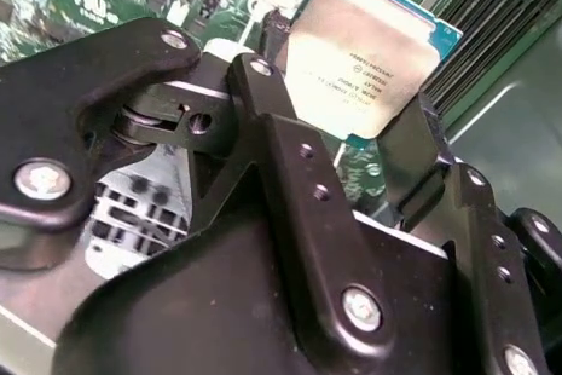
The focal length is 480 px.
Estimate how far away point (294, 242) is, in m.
0.069
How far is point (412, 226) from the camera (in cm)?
12.5
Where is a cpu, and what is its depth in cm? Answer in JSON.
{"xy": [370, 70], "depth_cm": 14.4}
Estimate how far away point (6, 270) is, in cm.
6.0
